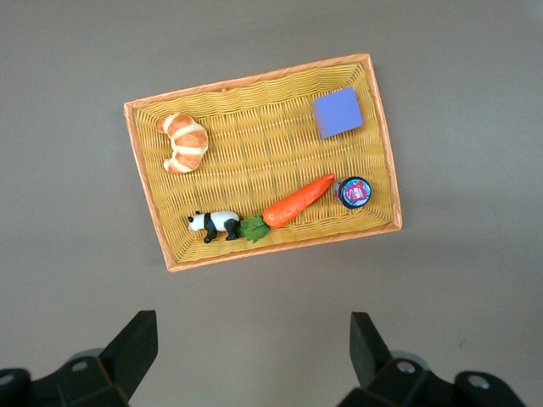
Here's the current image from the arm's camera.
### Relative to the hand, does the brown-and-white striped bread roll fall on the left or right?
left

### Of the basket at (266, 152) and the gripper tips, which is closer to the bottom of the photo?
the gripper tips

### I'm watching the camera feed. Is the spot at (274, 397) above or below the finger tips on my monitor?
below

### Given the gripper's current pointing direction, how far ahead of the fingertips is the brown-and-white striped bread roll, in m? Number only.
0.385

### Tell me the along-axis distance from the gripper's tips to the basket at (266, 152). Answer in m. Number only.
0.430

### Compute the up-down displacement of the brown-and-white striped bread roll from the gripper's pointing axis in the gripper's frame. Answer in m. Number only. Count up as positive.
0.145

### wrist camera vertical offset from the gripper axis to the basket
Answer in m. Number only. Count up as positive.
0.122

